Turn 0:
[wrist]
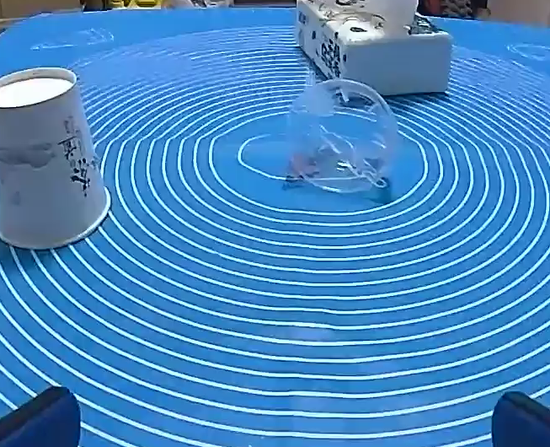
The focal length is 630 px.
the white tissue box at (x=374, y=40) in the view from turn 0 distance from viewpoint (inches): 17
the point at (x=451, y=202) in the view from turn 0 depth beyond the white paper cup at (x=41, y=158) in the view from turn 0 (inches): 2
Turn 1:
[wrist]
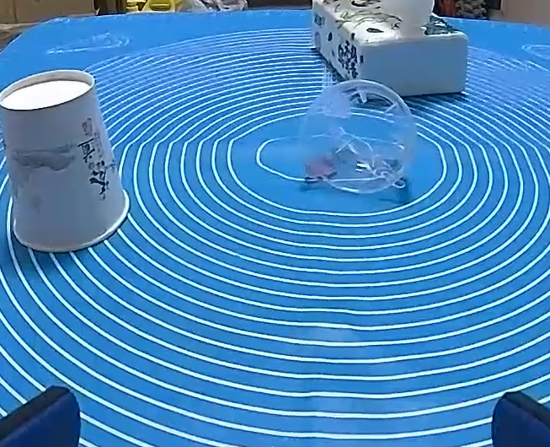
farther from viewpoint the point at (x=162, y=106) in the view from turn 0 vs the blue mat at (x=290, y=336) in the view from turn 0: point at (x=162, y=106) in the view from turn 0
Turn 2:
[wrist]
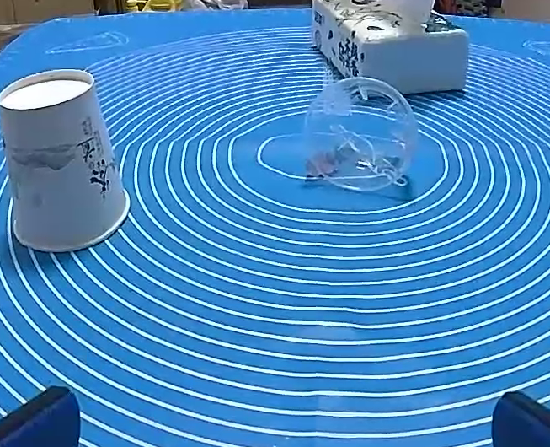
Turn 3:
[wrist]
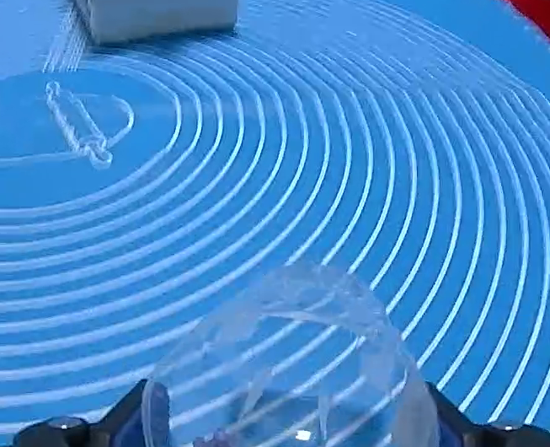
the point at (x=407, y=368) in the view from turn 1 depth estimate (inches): 10
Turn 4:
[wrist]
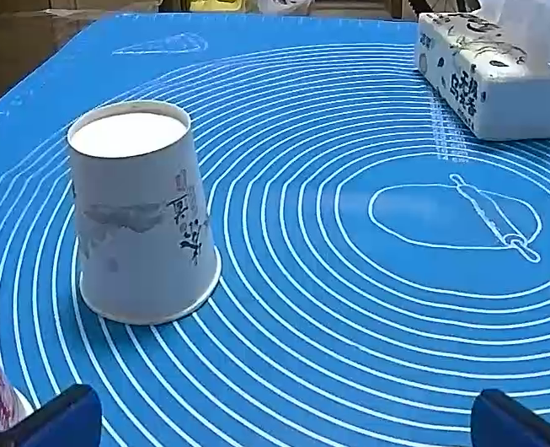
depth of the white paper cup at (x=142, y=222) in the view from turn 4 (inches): 10
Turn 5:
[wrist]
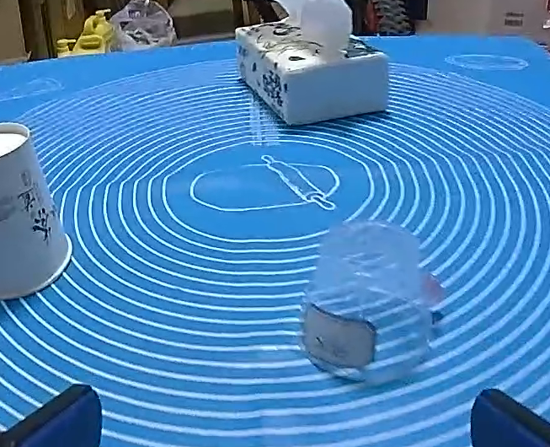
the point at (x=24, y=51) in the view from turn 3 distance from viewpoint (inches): 14
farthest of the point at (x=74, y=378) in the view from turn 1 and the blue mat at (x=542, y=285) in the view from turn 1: blue mat at (x=542, y=285) in the view from turn 1
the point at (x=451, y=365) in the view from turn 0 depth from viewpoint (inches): 10
